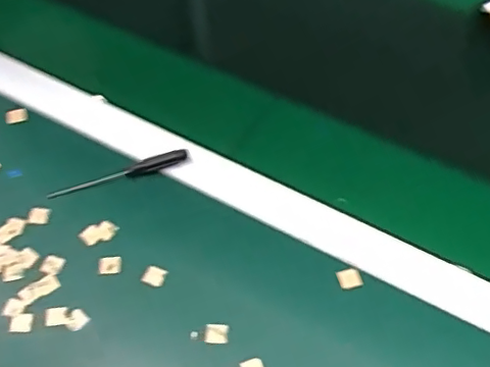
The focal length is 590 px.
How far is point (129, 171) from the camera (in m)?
0.546
